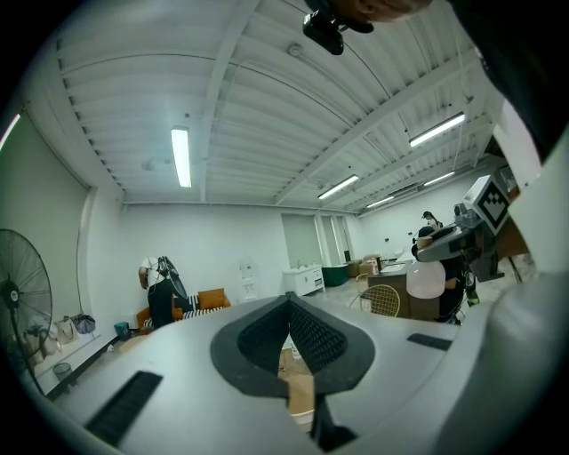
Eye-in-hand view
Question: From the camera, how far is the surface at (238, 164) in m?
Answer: 2.22 m

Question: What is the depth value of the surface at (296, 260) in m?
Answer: 3.94 m

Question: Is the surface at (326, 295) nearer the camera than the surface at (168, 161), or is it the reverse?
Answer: the surface at (168, 161)

